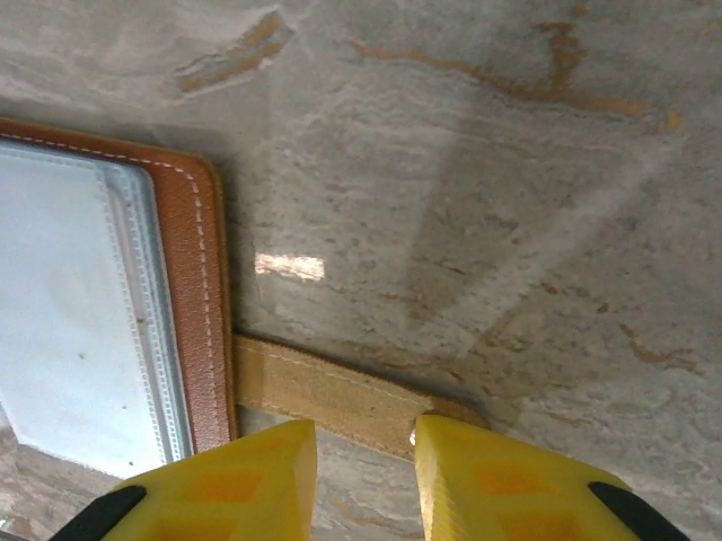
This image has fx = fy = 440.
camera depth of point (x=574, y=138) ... 65 millimeters
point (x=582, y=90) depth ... 62 millimeters
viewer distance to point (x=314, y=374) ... 101 millimeters
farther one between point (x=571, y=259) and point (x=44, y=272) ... Point (x=44, y=272)
